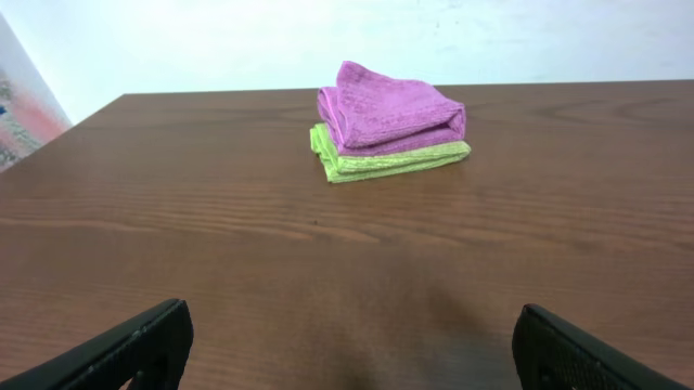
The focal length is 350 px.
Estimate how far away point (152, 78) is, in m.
0.672
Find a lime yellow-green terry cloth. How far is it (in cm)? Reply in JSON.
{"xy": [348, 168], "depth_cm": 37.0}
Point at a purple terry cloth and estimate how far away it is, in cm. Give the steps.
Location: (388, 115)
Edge pixels: (318, 108), (463, 108)
Apparent size = 463 - 318 = 145 px
Physical size ≈ 15.8 cm
Depth = focal length * physical size / apparent size = 350 * 15.8 / 145 = 38.1 cm
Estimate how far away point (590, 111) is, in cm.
46.6
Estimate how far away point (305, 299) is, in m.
0.275
